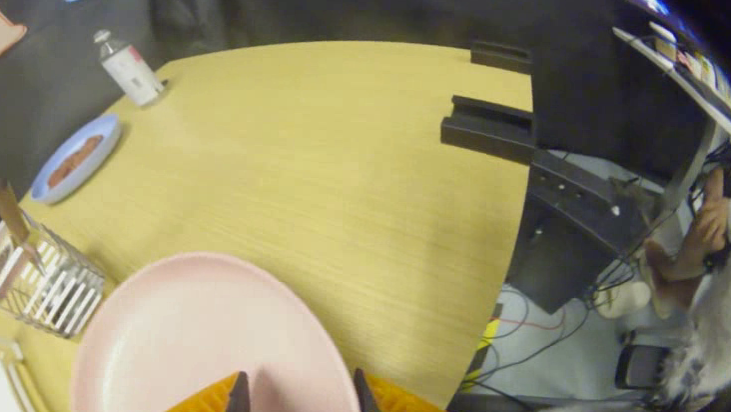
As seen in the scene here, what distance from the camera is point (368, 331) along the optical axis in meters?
0.17

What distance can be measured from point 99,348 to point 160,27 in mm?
945

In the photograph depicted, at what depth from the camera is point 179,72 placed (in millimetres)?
606

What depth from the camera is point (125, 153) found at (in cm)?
38.9

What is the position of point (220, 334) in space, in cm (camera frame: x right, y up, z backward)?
(-8.3, -8.4, -16.2)

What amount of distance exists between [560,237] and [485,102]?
1.320ft

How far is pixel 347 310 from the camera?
176 millimetres

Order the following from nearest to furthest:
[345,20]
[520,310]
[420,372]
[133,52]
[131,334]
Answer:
[420,372]
[131,334]
[133,52]
[520,310]
[345,20]

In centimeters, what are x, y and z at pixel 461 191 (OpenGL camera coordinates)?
(6.7, 1.3, -22.1)

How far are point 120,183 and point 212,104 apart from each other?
178mm

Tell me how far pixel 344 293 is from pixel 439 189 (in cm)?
10.4

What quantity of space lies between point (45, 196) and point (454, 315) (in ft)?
1.83

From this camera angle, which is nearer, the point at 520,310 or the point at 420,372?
the point at 420,372

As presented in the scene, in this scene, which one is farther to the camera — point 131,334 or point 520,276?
point 520,276

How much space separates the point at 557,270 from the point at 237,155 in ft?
1.98

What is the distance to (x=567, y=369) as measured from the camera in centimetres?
50.4

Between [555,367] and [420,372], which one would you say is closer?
[420,372]

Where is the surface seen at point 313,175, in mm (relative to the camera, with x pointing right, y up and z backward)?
(-41, 28, -258)

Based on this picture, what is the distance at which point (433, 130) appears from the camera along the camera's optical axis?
26.9 cm

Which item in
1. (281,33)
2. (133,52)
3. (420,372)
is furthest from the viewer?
(281,33)

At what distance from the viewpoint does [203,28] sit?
2.511ft

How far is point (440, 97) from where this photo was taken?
303 millimetres

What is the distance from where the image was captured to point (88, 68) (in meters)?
0.54
